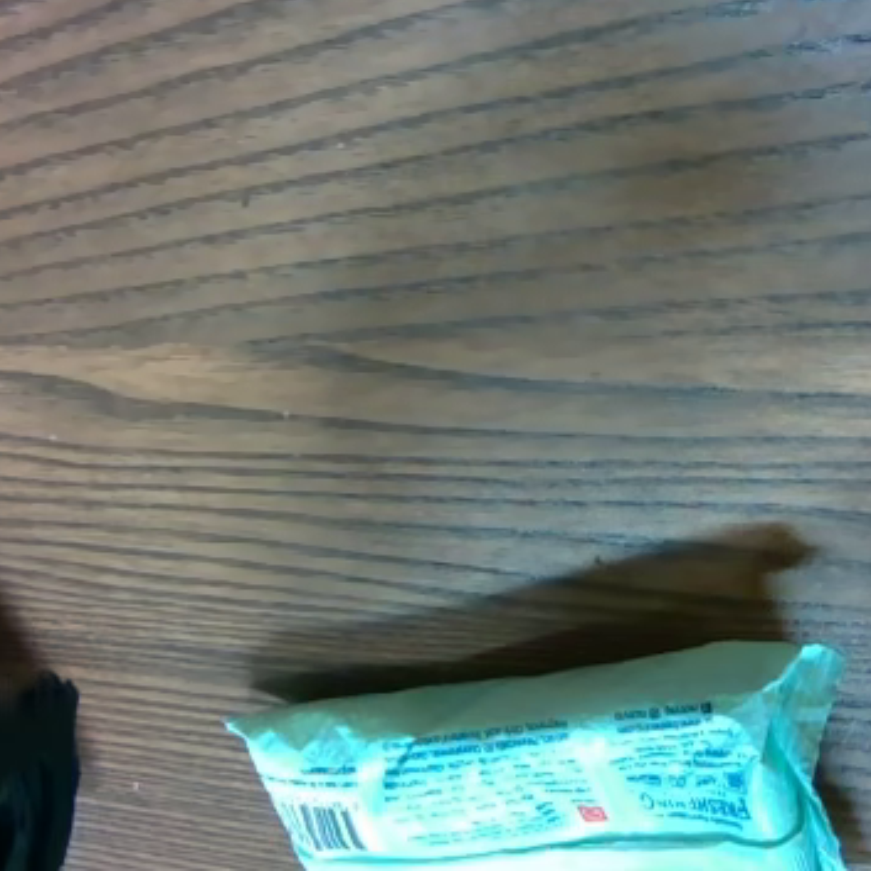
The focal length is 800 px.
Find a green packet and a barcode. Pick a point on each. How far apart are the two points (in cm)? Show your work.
Green packet: pixel (623, 768), depth ≈ 14.0 cm
Barcode: pixel (321, 825), depth ≈ 16.1 cm
Offset in the image plane ≈ 6.1 cm
Depth offset = 16.1 - 14.0 = 2.1 cm
Distance = sqrt(offset in the image plane^2 + depth offset^2) = sqrt(6.1^2 + 2.1^2) = 6.5 cm
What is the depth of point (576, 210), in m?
0.136
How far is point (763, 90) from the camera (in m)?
0.124
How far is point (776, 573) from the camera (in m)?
0.150
